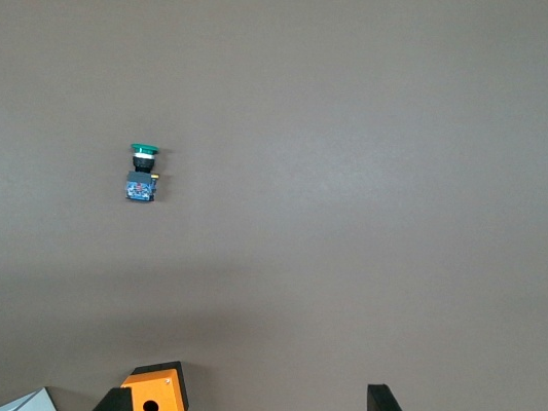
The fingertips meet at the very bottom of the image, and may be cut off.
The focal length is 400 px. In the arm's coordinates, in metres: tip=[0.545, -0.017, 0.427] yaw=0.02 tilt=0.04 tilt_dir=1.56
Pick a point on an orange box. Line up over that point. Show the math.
Orange box: at (156, 399)
Where the gripper would land: (266, 265)
Error right in the picture ~ -0.155 m
Error up in the picture ~ -0.177 m
Picture right, in the arm's axes = (cos(yaw), sin(yaw)) = (cos(0.02), sin(0.02)) = (1.000, 0.020)
Picture up, in the arm's axes = (-sin(yaw), cos(yaw)) = (-0.020, 1.000)
Move = error right * picture right + error up * picture up = -0.155 * (1.000, 0.020) + (-0.177) * (-0.020, 1.000) = (-0.151, -0.180) m
Goal = tip + move = (0.545, -0.017) + (-0.151, -0.180) = (0.394, -0.197) m
Length of the move = sqrt((-0.151)**2 + (-0.180)**2) = 0.235 m
Lined up before moving (within 0.02 m)? 0.235 >= 0.02, so no
